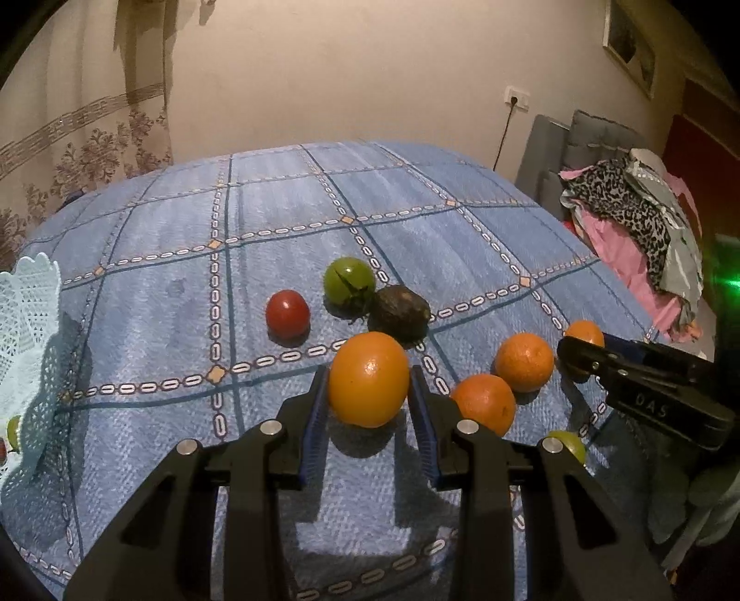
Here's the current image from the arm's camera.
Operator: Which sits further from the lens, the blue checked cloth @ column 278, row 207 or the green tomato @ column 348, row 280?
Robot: The blue checked cloth.
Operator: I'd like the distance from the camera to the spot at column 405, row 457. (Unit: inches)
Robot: 5.1 inches.
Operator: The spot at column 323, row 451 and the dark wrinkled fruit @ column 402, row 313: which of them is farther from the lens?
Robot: The dark wrinkled fruit @ column 402, row 313.
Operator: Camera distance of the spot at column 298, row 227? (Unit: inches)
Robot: 9.9 inches.
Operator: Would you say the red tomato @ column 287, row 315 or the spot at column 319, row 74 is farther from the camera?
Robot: The spot at column 319, row 74.
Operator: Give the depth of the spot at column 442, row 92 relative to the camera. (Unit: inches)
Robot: 37.2 inches.
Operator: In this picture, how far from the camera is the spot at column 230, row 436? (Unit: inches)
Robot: 4.9 inches.
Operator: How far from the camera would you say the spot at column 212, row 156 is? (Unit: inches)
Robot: 34.2 inches.
